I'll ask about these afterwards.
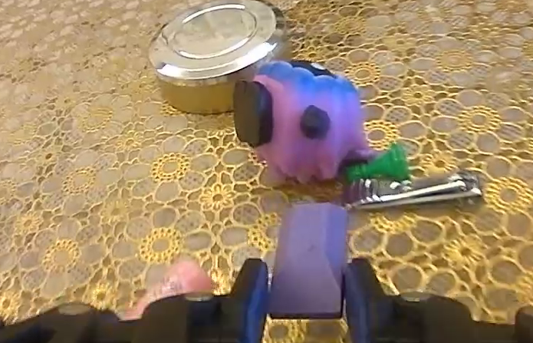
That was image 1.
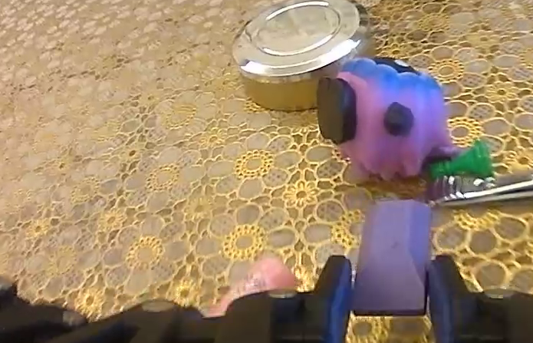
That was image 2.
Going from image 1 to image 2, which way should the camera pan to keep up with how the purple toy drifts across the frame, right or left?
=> right
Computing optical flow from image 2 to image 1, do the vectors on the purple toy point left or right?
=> left
